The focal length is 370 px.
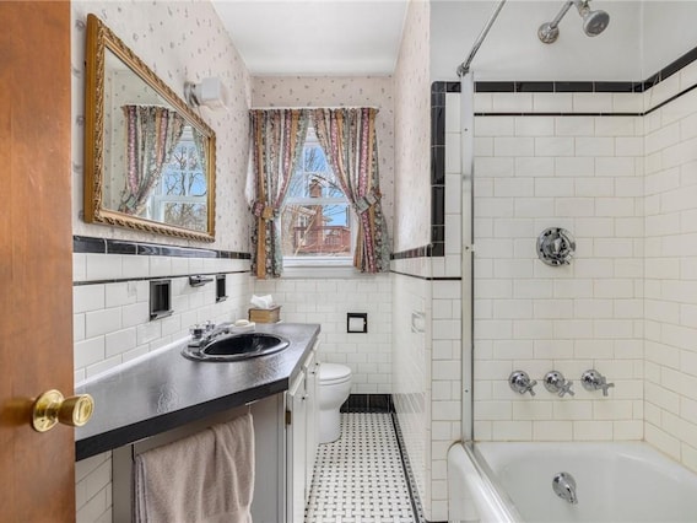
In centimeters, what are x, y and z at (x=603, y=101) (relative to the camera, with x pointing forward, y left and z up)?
(158, -109, 69)

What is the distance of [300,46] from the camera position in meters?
2.45

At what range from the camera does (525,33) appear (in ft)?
5.11

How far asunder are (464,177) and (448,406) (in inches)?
38.3

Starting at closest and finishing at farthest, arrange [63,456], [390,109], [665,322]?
1. [63,456]
2. [665,322]
3. [390,109]

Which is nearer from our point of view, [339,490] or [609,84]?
[609,84]

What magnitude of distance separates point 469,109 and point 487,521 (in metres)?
1.50

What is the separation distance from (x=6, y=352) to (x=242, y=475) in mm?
787

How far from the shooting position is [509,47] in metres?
1.55

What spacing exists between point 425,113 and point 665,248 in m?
1.13

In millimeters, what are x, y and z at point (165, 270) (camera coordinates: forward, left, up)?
(1512, 764, -39)

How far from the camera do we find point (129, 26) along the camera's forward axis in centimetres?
129

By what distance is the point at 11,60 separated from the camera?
514mm

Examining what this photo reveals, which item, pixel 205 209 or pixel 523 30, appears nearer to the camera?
pixel 523 30

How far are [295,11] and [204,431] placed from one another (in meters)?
2.19

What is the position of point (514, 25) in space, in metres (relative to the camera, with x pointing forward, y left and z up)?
(1.55, -0.70, 0.99)

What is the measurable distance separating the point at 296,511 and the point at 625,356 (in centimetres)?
152

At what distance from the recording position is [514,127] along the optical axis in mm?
1580

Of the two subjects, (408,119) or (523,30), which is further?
(408,119)

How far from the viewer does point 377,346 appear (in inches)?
113

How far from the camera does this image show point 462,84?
1546 mm

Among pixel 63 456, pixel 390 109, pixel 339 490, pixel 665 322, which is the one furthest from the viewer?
pixel 390 109

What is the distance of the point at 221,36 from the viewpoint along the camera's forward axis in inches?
86.7
